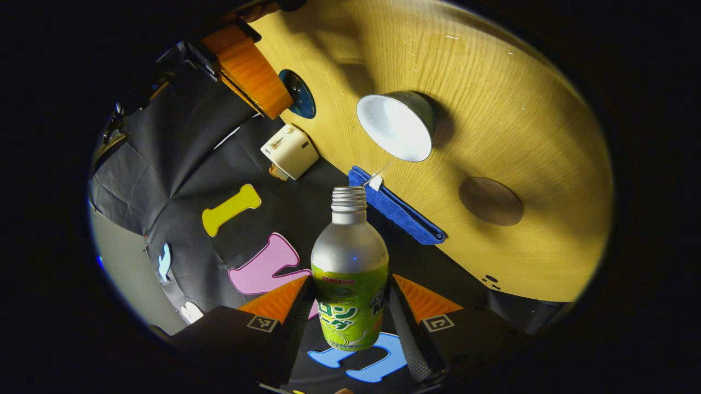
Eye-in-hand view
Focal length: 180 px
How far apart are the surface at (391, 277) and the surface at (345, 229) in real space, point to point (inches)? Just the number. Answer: 2.5
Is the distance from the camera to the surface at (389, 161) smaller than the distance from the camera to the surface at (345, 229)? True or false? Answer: false
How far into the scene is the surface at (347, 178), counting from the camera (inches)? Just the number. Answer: 26.0
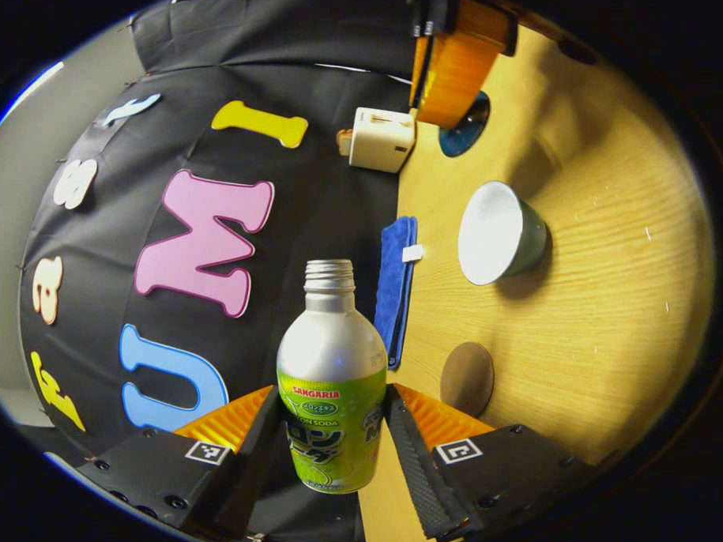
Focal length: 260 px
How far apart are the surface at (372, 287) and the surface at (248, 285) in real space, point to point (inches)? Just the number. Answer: 11.7
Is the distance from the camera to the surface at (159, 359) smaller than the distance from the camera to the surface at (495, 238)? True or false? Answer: false
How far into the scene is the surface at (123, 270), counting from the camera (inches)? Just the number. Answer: 16.7
